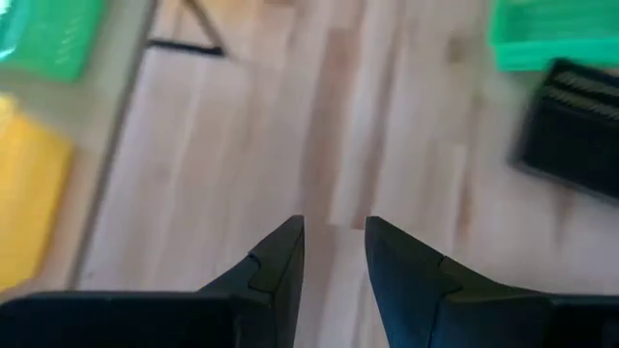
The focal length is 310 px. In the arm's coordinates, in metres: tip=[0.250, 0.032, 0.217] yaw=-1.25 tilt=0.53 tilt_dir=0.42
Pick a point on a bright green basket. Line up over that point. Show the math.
Bright green basket: pixel (545, 30)
Going straight down, the gripper lands at: (335, 232)
Error right in the picture ≈ 0.247 m
Error up in the picture ≈ 0.230 m
Picture right, in the arm's axes = (cos(yaw), sin(yaw)) = (cos(-1.25), sin(-1.25)) = (0.315, -0.949)
Picture up, in the arm's axes = (-sin(yaw), cos(yaw)) = (0.949, 0.315)
Move = error right · picture right + error up · picture up = 0.247 · (0.315, -0.949) + 0.230 · (0.949, 0.315) = (0.296, -0.162) m
Goal = tip + move = (0.250, 0.032) + (0.296, -0.162) = (0.546, -0.130) m
Length of the move = √(0.296² + (-0.162)²) = 0.337 m
Lined up already (within 0.02 m)? 0.337 ≥ 0.02, so no
